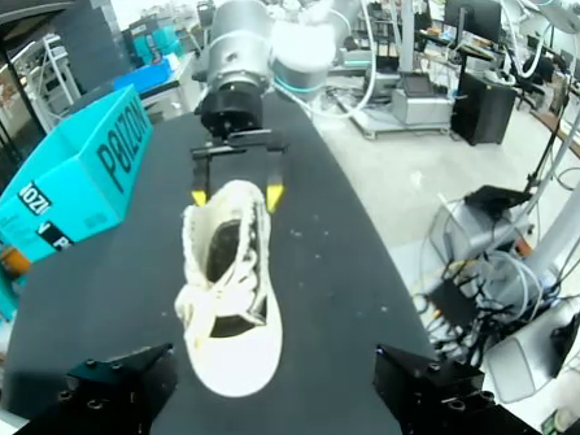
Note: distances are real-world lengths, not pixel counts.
Question: How far is the spot at (x=357, y=160) to the spot at (x=129, y=61)?
Answer: 1.694 m

Question: How far is the spot at (x=444, y=125) from where the picture was taken?
Answer: 1.867 m

Question: Looking at this photo, what's the depth of the spot at (x=129, y=61)?
Answer: 1.426 m

Question: What's the length of the vector from the spot at (x=158, y=381) to the spot at (x=410, y=394)?
Answer: 0.087 m

Question: Tell me the distance from the viewpoint to the spot at (x=84, y=327).
Answer: 0.289 m

Question: Which of these two is further from the camera: the spot at (x=357, y=160), the spot at (x=410, y=394)?
Answer: the spot at (x=357, y=160)

